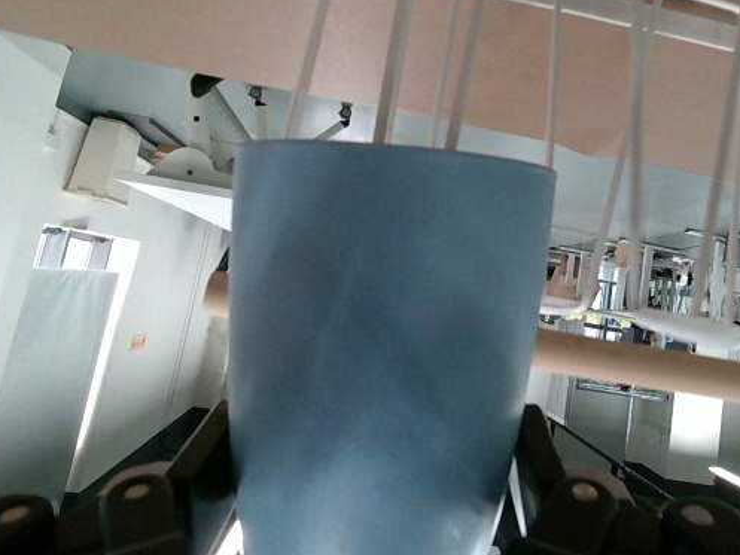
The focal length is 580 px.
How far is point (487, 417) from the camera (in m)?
0.113
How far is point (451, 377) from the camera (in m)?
0.107
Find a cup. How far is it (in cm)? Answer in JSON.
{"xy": [381, 365], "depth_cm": 10.3}
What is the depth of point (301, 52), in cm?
38.9
